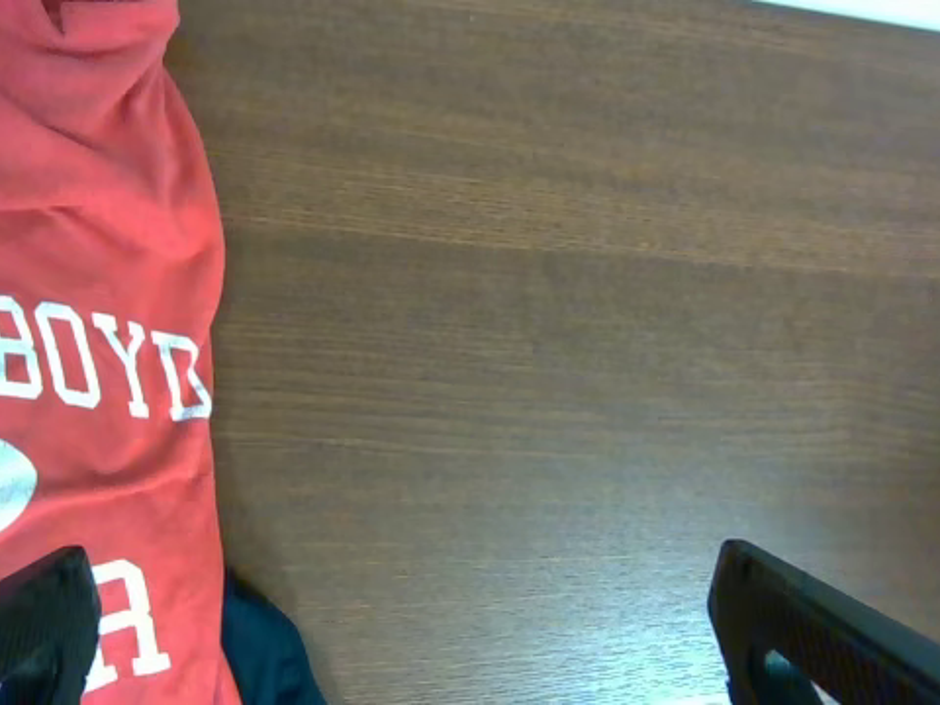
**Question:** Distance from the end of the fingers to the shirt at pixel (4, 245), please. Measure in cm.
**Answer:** 23.0 cm.

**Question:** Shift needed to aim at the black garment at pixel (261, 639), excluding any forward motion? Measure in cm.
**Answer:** 6.6 cm left, 16.7 cm down.

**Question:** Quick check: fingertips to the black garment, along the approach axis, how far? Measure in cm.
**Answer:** 12.7 cm.

